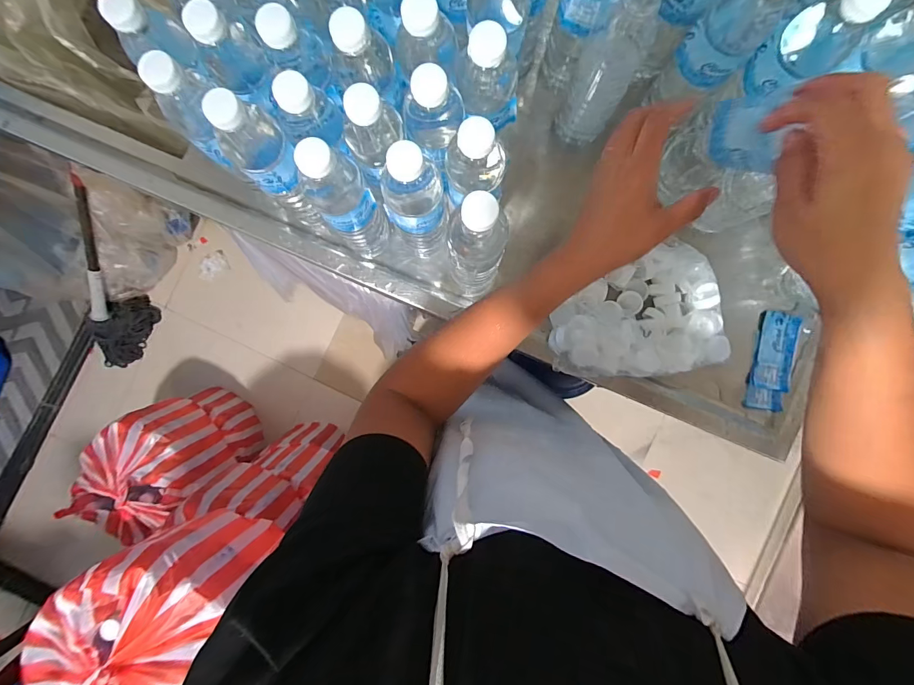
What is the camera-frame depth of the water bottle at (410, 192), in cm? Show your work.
Opposite edges: (397, 141), (428, 258)
Physical size parallel to the image plane ≈ 13.2 cm
Size in the image = √((428 - 397)² + (258 - 141)²) = 121 px
Focal length ≈ 390 px
Distance from the camera = focal length × physical size / size in the image = 390 × 13.2 / 121 = 42.5 cm
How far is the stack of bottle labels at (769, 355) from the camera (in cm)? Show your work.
Opposite edges: (783, 311), (762, 411)
Physical size parallel to the image plane ≈ 13.3 cm
Size in the image = √((783 - 762)² + (411 - 311)²) = 102 px
Distance from the camera = focal length × physical size / size in the image = 390 × 13.3 / 102 = 50.9 cm
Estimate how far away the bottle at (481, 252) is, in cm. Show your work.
Opposite edges: (491, 193), (460, 293)
Physical size parallel to the image plane ≈ 11.4 cm
Size in the image = √((491 - 460)² + (293 - 193)²) = 105 px
Distance from the camera = focal length × physical size / size in the image = 390 × 11.4 / 105 = 42.3 cm
